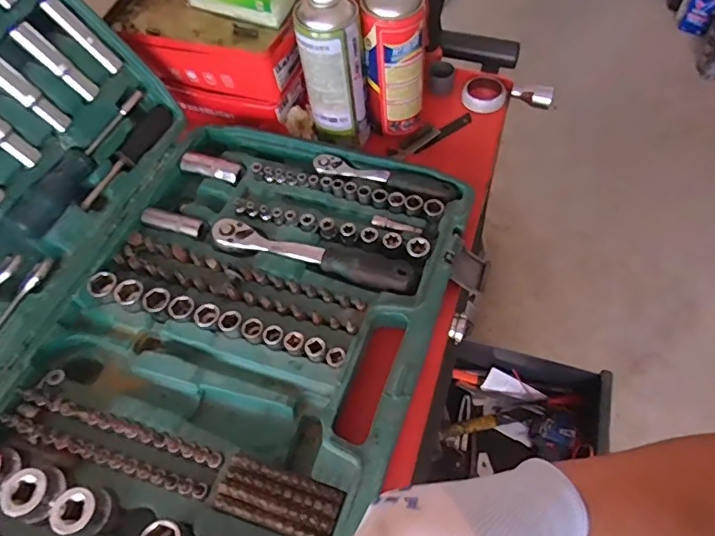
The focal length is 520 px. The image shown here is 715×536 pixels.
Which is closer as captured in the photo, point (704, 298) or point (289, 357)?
point (289, 357)

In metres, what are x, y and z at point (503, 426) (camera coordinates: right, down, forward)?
(0.348, 0.373, 1.189)

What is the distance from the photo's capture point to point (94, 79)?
54.2 centimetres

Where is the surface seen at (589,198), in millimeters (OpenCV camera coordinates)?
(858, -256, 1854)

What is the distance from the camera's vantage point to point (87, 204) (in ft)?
1.74

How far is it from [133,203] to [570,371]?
39.59 inches

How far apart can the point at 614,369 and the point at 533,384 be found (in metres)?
0.41

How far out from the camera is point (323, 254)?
1.609 ft

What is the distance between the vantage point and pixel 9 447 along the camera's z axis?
43.2 centimetres

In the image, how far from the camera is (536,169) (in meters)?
1.87

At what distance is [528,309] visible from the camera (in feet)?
5.36

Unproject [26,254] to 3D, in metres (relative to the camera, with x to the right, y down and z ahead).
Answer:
(-0.305, -0.012, 0.512)

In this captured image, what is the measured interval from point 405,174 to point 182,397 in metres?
0.30

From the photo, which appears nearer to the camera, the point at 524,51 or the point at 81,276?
the point at 81,276

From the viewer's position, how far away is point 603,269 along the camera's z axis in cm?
172.4

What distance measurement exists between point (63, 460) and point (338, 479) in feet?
0.71

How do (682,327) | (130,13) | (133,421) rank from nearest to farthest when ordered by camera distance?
(133,421) → (130,13) → (682,327)

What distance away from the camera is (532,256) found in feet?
5.82

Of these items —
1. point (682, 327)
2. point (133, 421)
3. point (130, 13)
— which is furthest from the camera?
point (682, 327)

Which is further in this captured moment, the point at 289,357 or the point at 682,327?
the point at 682,327

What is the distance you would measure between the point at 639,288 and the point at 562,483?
161.4 centimetres

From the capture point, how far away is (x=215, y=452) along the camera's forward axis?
1.368 feet

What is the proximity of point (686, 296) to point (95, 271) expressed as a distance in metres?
1.77
